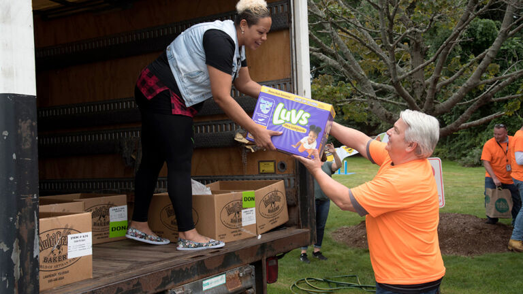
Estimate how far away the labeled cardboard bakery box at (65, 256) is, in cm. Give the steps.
Edges: (65, 212), (65, 285)
Real span ≈ 32.2 cm
Span in pixels = 285 − 212 = 73 px
Focal length ≈ 490 px
Depth = focal length × real span / span in pixels = 490 × 32.2 / 73 = 216.1 cm
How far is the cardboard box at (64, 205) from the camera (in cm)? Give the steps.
Edges: (38, 204), (84, 205)
Real span ≈ 27.5 cm
Span in pixels = √((84 − 38)² + (205 − 204)²) = 46 px
Depth = focal length × real span / span in pixels = 490 × 27.5 / 46 = 292.9 cm
